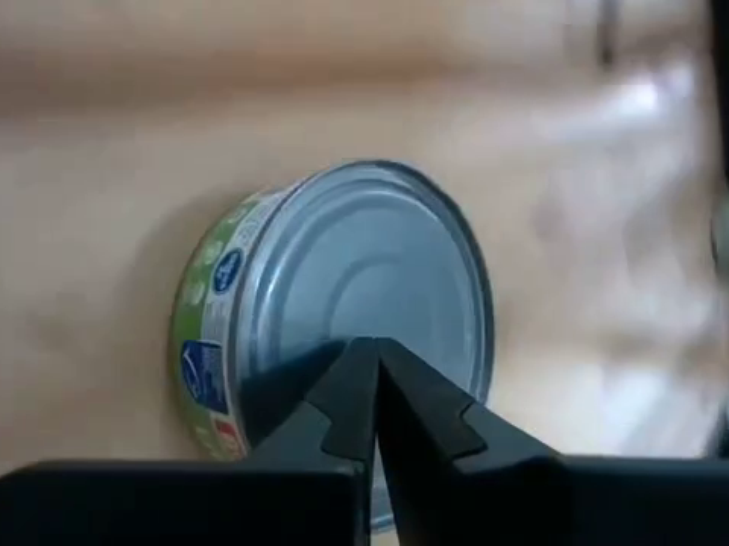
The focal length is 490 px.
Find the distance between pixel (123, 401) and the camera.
10.5 centimeters or so.

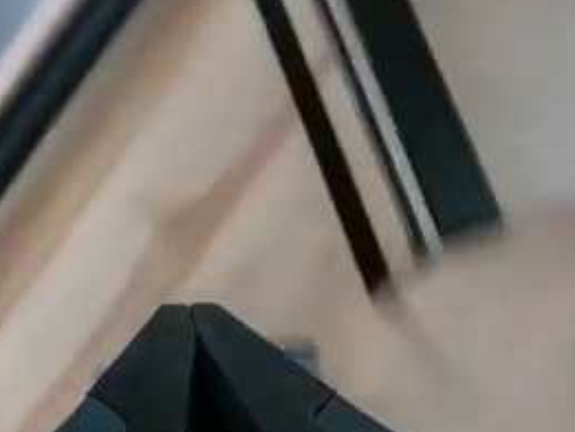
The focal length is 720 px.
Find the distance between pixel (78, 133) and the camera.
32.6 centimeters or so.

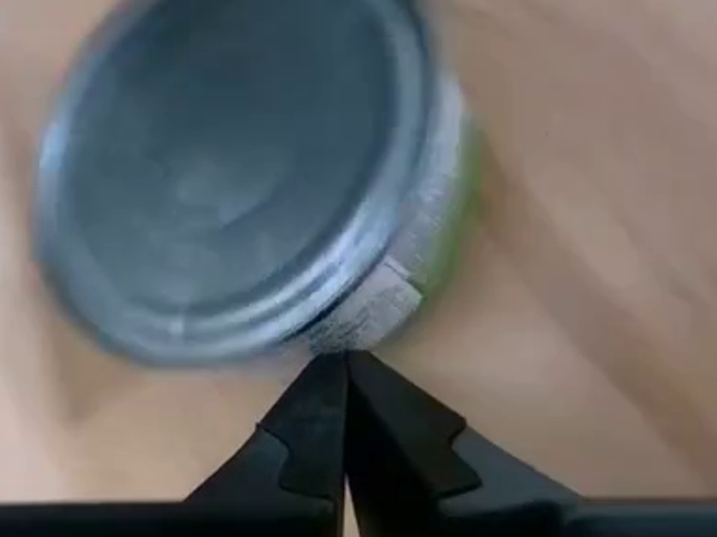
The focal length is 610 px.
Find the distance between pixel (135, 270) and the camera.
10.9 centimeters or so.

